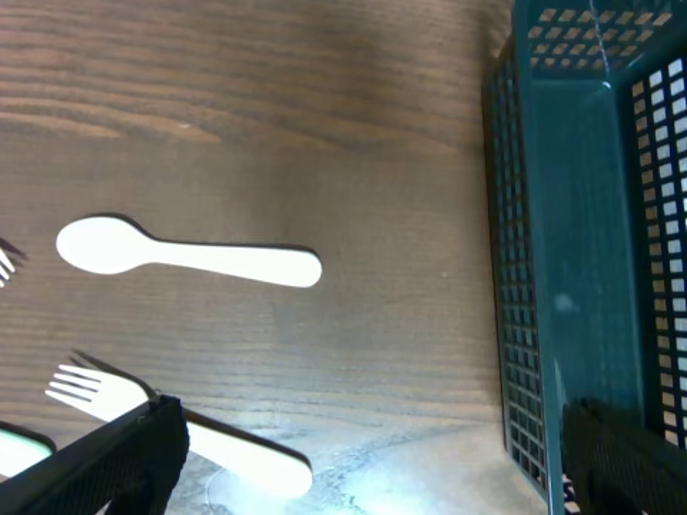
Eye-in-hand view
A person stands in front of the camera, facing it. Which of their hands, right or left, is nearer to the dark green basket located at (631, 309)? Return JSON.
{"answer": "left"}
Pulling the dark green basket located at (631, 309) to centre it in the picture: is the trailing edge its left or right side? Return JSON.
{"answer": "right"}
